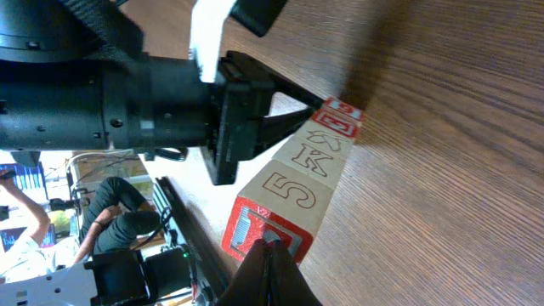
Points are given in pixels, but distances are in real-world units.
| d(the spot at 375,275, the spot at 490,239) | 3 in |
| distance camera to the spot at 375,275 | 9 in |
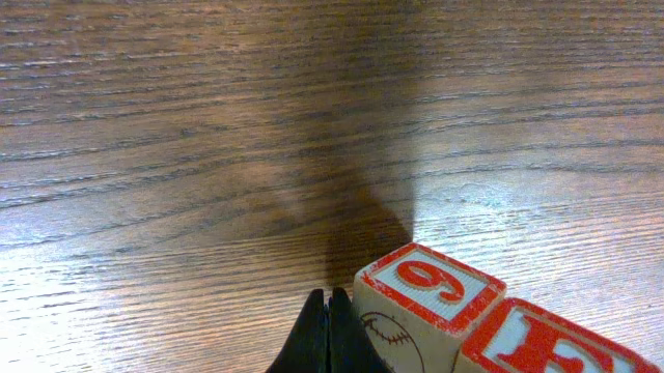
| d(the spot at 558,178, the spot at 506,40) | 2 in |
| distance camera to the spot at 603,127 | 4 in |
